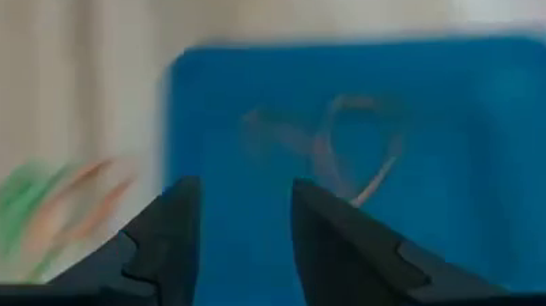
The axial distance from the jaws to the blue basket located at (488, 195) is 11.4cm.
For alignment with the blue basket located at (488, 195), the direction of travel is right.
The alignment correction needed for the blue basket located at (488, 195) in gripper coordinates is 14.2cm right and 6.8cm down.
